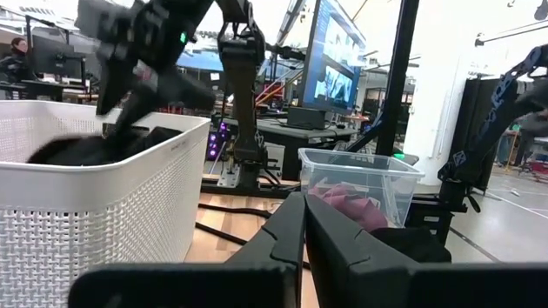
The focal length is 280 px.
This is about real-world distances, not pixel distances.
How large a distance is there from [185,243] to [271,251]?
39.9 centimetres

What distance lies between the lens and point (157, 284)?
0.116 ft

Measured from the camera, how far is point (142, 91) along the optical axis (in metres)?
0.339

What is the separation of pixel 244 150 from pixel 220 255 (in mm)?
335

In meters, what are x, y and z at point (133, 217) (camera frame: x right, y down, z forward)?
(-0.099, 0.045, 0.199)

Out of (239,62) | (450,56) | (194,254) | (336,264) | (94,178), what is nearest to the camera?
(336,264)

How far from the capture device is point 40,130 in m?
0.467

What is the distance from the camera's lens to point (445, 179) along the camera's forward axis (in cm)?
81.1

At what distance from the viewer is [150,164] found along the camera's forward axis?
8.41 inches

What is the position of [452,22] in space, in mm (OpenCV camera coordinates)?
(2249, -1657, 3482)

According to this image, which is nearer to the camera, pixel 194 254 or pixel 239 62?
pixel 194 254

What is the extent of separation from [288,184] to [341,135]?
0.568 m

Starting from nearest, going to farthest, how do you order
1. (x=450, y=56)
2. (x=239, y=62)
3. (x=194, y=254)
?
(x=194, y=254) < (x=239, y=62) < (x=450, y=56)

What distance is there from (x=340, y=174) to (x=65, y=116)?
512 millimetres

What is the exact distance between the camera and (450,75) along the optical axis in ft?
11.739

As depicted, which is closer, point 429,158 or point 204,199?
point 204,199

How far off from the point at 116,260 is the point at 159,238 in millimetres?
93

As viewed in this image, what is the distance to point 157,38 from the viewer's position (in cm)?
33.4

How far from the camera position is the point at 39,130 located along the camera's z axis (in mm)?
466

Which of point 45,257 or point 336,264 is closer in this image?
point 336,264

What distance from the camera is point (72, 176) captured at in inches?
5.85

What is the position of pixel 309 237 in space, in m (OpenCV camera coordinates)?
(0.012, 0.028, 0.093)

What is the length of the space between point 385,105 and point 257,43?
41.5cm
